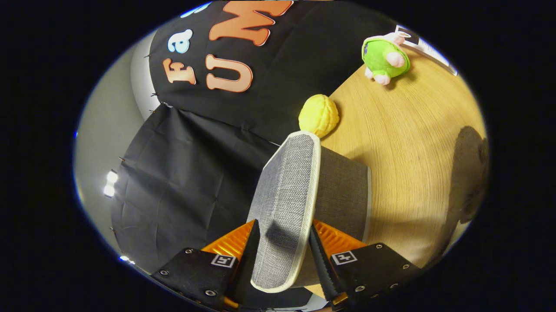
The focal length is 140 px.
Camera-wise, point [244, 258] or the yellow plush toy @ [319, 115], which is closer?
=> Point [244, 258]
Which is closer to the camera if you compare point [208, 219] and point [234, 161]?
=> Point [208, 219]
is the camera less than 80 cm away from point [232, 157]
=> No
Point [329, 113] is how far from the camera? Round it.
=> 40 cm
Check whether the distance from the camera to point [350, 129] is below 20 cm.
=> No
